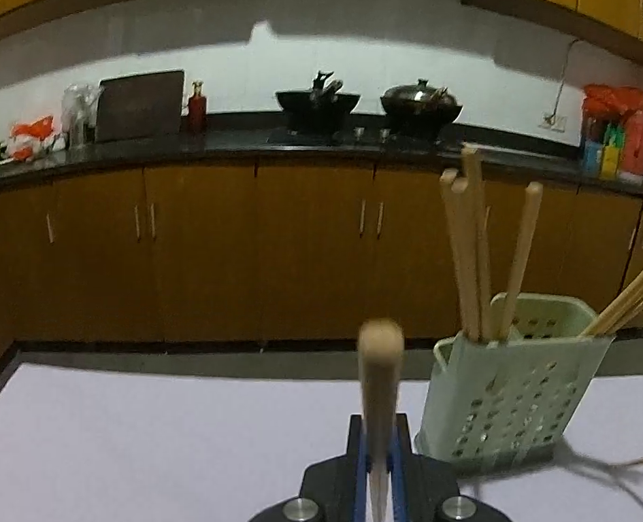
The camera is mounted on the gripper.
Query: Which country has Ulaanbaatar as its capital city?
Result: Mongolia
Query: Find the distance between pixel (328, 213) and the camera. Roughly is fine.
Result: around 1.4 m
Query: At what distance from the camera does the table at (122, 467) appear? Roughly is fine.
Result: around 0.3 m
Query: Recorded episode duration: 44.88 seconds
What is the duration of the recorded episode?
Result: The recorded episode lasts 44.88 seconds.
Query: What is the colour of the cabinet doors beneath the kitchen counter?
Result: The cabinet doors are brown.
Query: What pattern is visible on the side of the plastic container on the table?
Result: The side of the container has a pattern of small perforated holes.
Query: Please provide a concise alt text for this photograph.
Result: A robotic gripper holds a wooden stick above a table beside a perforated holder, with a kitchen counter in the background.
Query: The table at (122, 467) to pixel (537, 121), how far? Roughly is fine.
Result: around 2.2 m
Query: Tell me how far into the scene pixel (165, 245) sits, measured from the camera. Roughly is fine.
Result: around 1.4 m
